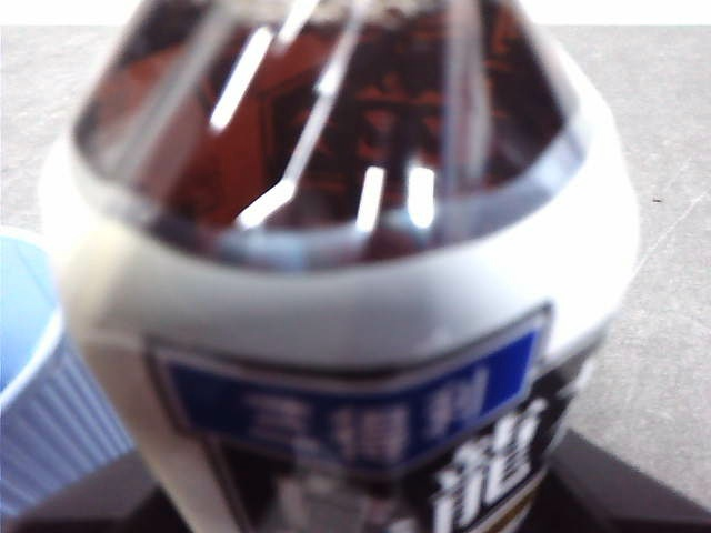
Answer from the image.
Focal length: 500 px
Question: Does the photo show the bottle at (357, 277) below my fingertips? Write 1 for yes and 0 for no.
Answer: 0

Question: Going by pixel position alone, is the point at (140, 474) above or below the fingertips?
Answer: below

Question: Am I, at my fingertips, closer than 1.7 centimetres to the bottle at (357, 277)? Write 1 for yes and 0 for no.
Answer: 0

